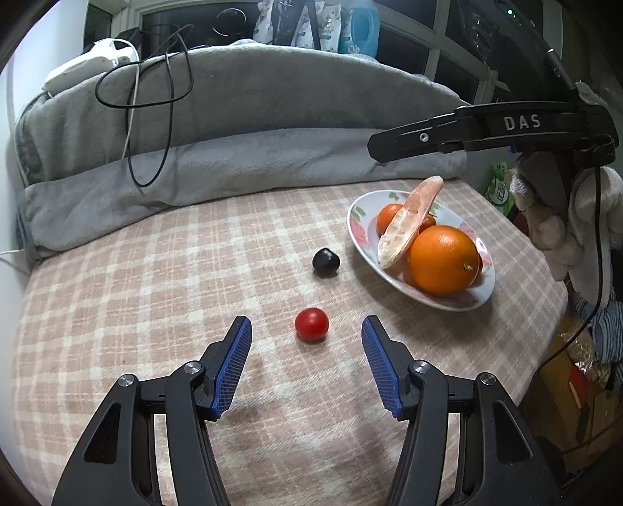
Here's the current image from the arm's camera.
**Question:** Tell me the width of the cherry tomato near 312,324 in the real world. A rough figure will do. Spell it out.
**Answer:** one inch

**Question:** Does the plate near 359,218 or the dark fruit near 326,262 sit farther from the camera?
**Answer:** the plate

**Question:** Tell me how far it is between the dark fruit near 326,262 and the rolled grey blanket near 234,171. A rough figure will do. Spell it out.
**Answer:** six inches

**Question:** Could you estimate how far the rolled grey blanket near 234,171 is from the camera? A rough figure will do. Spell it out.
**Answer:** eleven inches

**Question:** Give me the depth of the big orange near 443,260. A rough figure will do. Spell it out.
**Answer:** seven inches

**Question:** From the camera, how far is the checked cloth near 136,296? A rough figure will do. Spell it out.
**Answer:** seven inches

